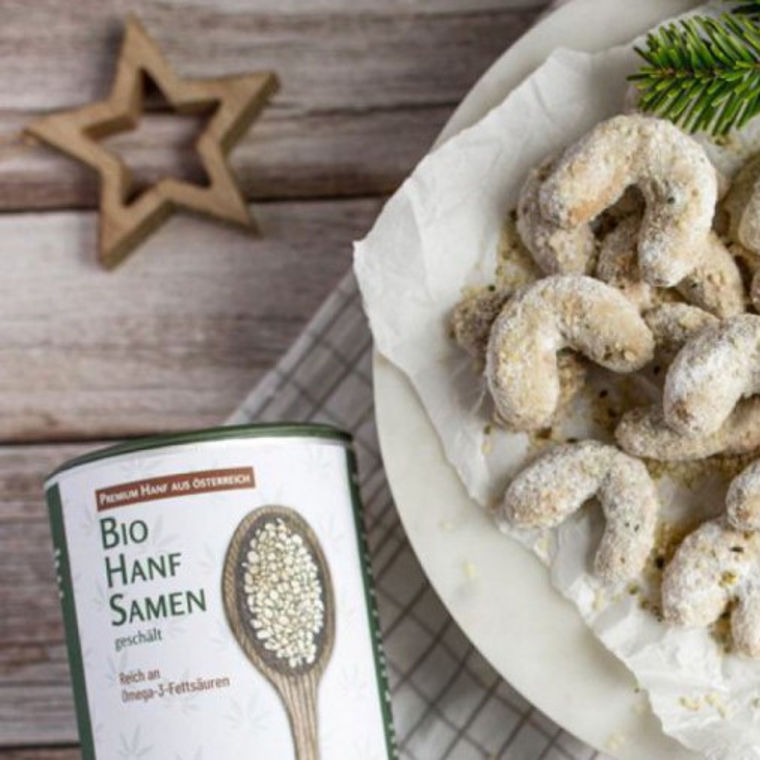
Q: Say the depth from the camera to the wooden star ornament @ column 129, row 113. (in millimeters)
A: 601 millimeters
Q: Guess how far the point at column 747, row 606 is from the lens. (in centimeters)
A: 51.1 centimeters
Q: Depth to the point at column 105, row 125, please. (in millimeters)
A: 603 millimeters
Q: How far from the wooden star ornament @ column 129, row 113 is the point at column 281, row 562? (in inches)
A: 7.1 inches
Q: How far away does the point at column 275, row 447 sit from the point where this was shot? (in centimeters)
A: 48.7 centimeters
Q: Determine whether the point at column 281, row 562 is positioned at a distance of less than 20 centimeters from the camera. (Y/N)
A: N
